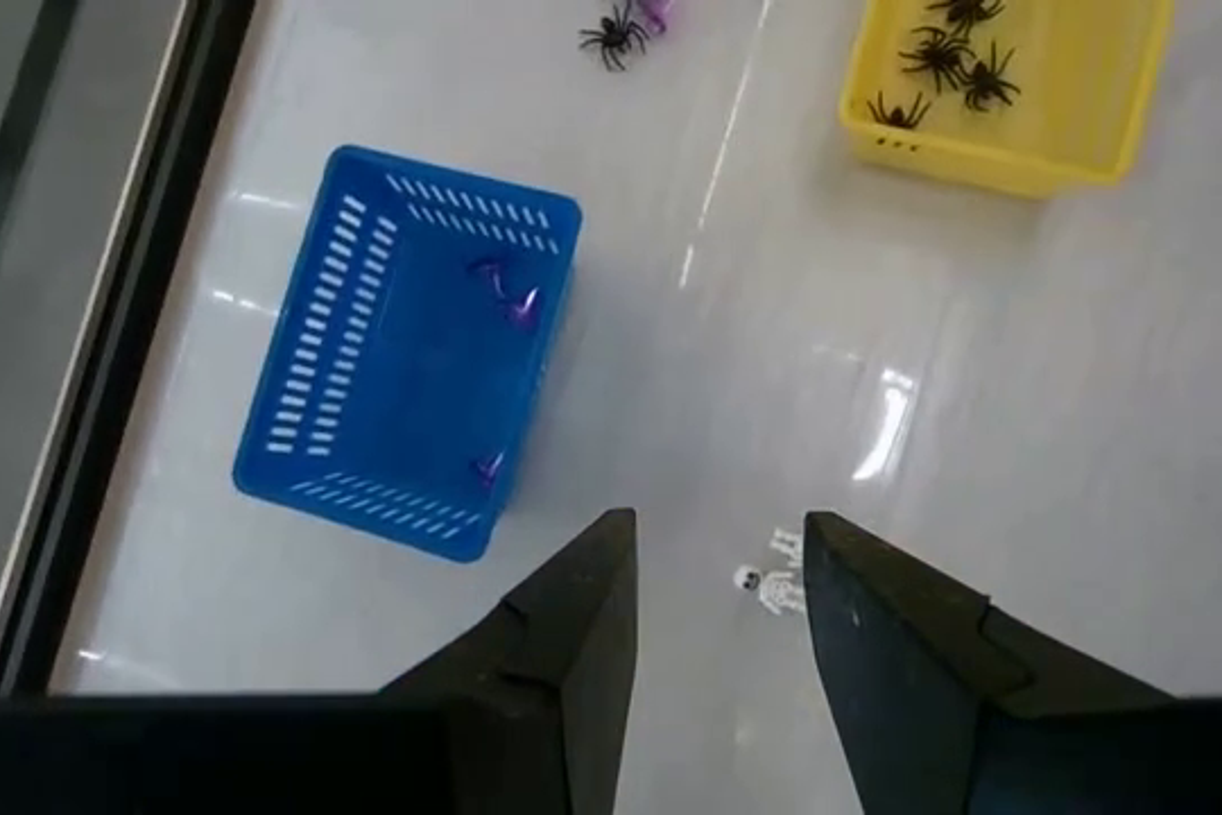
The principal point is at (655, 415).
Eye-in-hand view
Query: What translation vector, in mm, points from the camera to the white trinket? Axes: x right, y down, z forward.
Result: (53, 79, 328)
